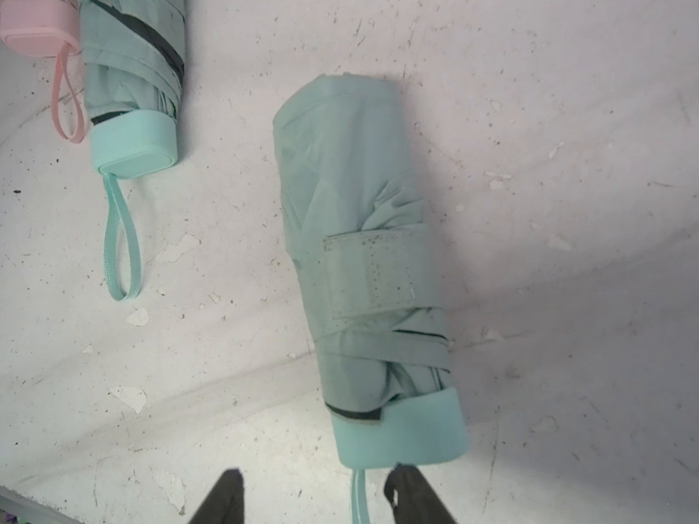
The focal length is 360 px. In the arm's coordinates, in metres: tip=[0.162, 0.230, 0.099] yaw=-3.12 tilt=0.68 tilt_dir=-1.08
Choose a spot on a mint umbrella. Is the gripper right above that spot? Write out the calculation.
Mint umbrella: pixel (365, 258)
Where the gripper would land: (363, 439)
Error right in the image ≈ 0.002 m
Error up in the image ≈ 0.068 m
Image right, in the arm's axes = (cos(yaw), sin(yaw)) = (cos(-3.12), sin(-3.12)) = (-1.000, -0.022)
Image up, in the arm's axes = (-sin(yaw), cos(yaw)) = (0.022, -1.000)
Move = error right × image right + error up × image up = 0.002 × (-1.000, -0.022) + 0.068 × (0.022, -1.000) = (-0.001, -0.068) m
Goal = tip + move = (0.162, 0.230) + (-0.001, -0.068) = (0.161, 0.162) m
Distance to move = √((-0.001)² + (-0.068)²) = 0.068 m
Lined up (within 0.02 m)? 0.068 ≥ 0.02, so no
